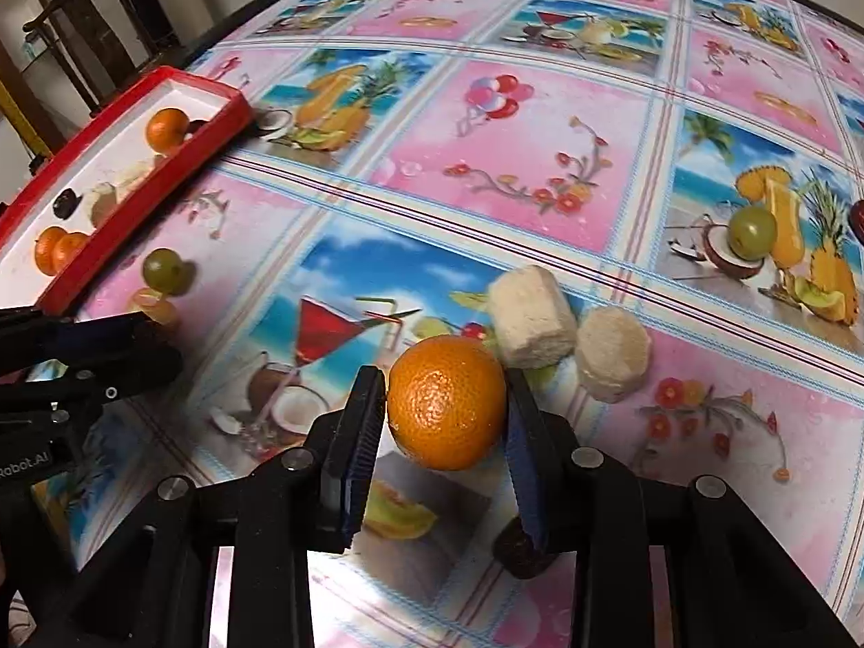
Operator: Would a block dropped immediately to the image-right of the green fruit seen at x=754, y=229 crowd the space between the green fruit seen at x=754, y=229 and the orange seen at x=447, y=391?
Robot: No.
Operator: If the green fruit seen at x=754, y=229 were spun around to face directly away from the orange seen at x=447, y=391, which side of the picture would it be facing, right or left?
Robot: Right.
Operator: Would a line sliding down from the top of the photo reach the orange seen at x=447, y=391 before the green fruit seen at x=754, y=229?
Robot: No.
